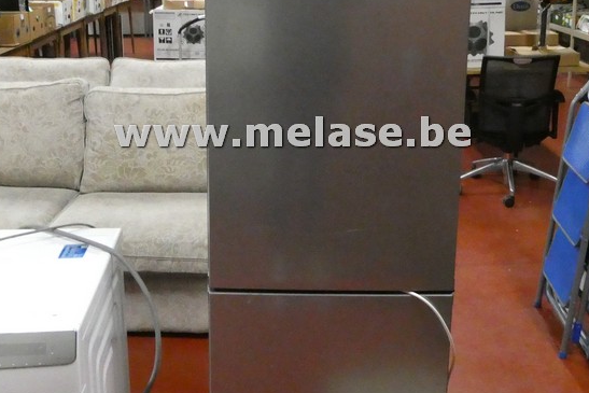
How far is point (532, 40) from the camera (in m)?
5.806
